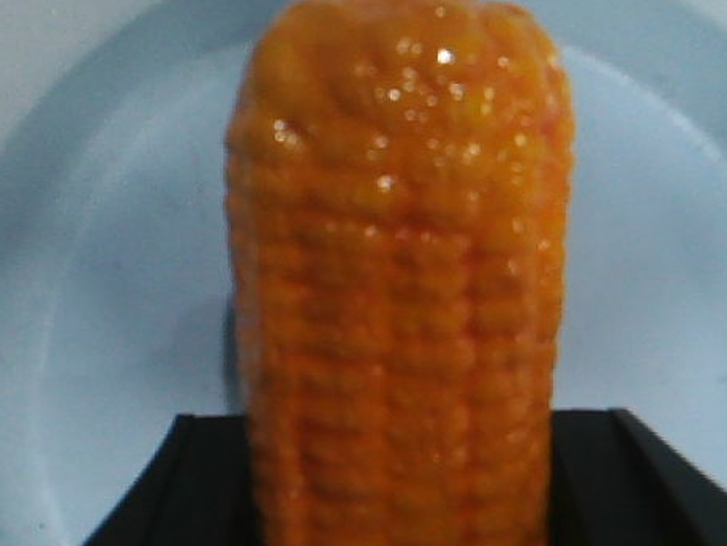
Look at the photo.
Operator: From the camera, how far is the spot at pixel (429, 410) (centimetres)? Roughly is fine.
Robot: 9 centimetres
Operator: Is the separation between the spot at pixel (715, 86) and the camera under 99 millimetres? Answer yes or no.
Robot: no
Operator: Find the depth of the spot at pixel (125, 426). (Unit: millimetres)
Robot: 157 millimetres
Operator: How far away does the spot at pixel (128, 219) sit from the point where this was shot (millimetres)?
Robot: 154 millimetres
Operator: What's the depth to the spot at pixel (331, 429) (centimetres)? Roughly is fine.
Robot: 9 centimetres
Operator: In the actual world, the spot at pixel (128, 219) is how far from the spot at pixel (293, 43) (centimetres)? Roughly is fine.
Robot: 8 centimetres
